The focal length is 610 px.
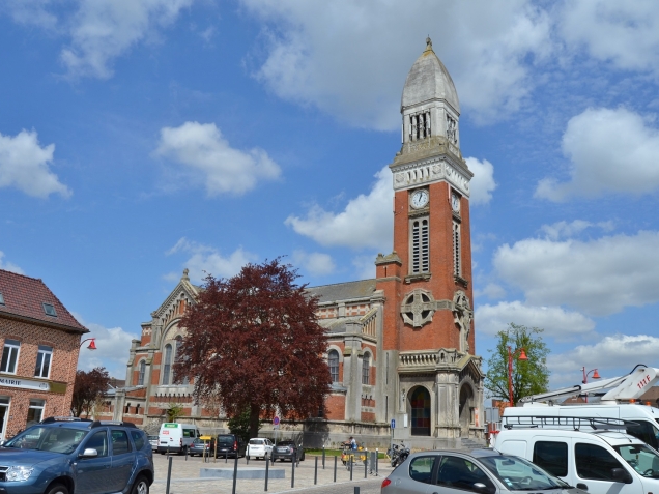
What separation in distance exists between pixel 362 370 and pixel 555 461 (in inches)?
1511

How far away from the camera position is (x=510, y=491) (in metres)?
9.04

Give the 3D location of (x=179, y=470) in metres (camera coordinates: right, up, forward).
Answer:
(-6.09, -9.10, 24.78)

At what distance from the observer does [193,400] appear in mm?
54932

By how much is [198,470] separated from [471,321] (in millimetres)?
35186

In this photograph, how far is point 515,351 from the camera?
60.7m

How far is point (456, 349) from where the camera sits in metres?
50.8

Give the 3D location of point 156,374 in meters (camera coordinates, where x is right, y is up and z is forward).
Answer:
(-16.85, -12.45, 59.50)

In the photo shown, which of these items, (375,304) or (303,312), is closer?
(303,312)

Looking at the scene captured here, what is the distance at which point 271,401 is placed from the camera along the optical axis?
3852cm

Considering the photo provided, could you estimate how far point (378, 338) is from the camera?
5278cm

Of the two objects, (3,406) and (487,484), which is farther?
(3,406)

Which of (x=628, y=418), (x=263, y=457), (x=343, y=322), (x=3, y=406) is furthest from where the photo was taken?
(x=343, y=322)

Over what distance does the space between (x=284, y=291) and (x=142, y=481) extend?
27614 millimetres

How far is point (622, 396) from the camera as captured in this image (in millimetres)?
22317

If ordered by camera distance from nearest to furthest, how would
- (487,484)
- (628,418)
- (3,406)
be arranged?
(487,484), (628,418), (3,406)

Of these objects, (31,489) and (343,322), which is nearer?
(31,489)

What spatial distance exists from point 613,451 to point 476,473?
3.40 metres

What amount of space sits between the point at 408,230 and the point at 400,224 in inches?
42.3

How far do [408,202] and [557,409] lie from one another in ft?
129

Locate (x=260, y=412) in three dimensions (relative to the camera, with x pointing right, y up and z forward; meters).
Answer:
(-5.05, -12.15, 44.75)

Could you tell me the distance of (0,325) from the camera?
3044 centimetres

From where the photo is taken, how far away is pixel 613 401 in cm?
2192
